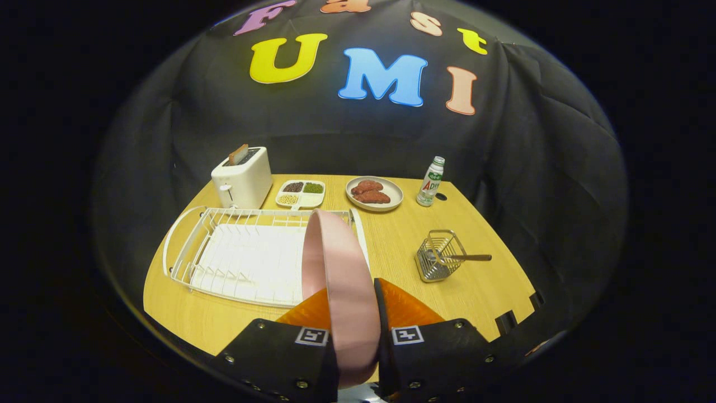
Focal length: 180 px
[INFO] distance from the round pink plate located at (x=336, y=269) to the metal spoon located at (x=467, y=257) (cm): 29.9
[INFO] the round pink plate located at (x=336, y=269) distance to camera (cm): 9.3
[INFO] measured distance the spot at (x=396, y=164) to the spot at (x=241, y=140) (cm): 70.2
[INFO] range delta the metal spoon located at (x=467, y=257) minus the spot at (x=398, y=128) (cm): -40.0
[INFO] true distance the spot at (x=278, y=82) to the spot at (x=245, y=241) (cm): 65.6
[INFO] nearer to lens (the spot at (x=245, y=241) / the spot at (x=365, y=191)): spot at (x=245, y=241)
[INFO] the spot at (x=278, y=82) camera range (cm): 47.8
